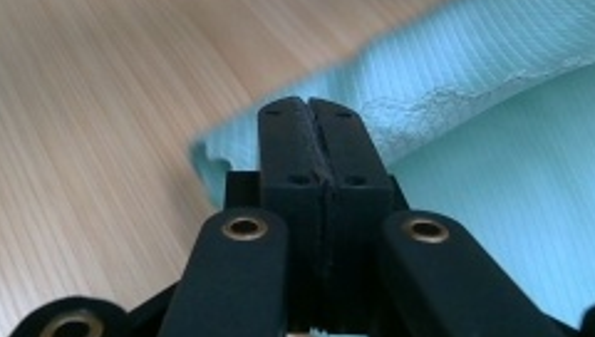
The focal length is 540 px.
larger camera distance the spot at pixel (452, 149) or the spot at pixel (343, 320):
spot at pixel (452, 149)
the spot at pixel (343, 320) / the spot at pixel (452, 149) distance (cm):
9.5
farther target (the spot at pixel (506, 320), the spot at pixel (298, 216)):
spot at pixel (298, 216)
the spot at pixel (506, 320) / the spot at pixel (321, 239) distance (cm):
2.9
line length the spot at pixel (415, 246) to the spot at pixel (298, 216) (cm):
1.7
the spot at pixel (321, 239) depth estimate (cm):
8.1
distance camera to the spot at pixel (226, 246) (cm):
6.9
